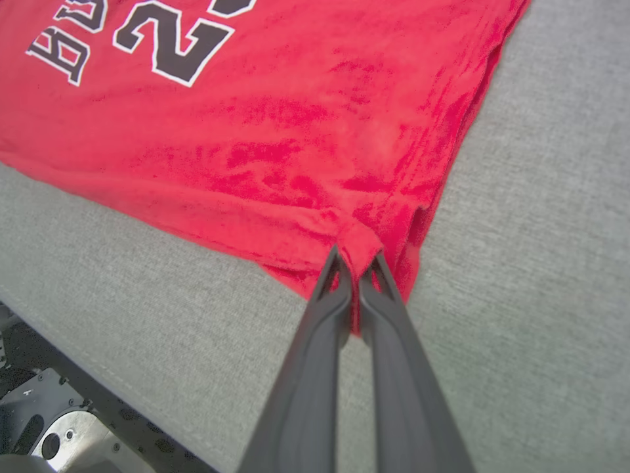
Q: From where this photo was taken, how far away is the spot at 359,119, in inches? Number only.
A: 6.1
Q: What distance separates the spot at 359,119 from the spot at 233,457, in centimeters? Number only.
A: 16.7
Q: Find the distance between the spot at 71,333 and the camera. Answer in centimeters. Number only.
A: 18.7
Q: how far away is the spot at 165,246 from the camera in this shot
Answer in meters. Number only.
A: 0.171
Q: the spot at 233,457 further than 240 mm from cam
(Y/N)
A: N
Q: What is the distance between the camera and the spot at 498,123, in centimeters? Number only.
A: 14.1
